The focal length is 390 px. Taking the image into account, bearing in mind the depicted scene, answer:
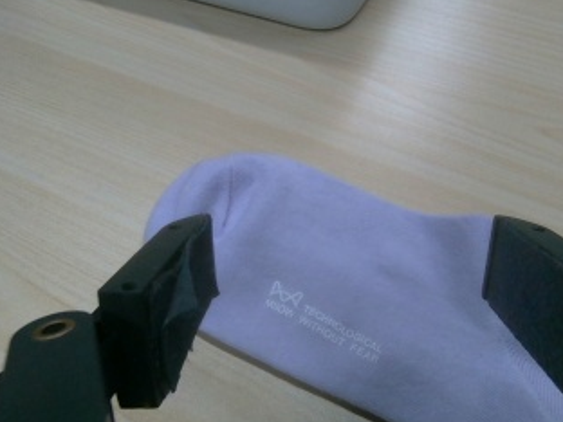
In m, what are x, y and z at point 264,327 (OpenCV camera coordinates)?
(-0.006, 0.042, 0.142)

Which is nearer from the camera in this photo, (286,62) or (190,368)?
(190,368)

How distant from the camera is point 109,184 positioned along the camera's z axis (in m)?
0.185

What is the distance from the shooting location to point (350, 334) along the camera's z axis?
13.8 cm

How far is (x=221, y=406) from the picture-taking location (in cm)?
13.1

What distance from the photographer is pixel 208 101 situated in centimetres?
21.7

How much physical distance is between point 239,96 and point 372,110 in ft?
0.243

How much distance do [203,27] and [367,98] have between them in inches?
4.75

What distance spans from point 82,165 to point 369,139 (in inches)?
5.51

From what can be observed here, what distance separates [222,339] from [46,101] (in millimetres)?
167

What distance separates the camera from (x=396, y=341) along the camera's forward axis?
0.136 metres

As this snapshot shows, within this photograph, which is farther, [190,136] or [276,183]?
[190,136]

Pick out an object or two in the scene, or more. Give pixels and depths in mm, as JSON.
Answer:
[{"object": "lilac sock", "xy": [365, 284], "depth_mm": 149}]

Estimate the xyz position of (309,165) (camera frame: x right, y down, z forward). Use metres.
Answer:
(0.014, -0.022, 0.190)

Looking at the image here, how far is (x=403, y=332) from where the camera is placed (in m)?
0.138

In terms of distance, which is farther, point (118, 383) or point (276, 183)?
point (276, 183)

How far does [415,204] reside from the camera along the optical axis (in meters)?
0.175

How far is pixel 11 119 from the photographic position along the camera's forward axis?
0.212 meters
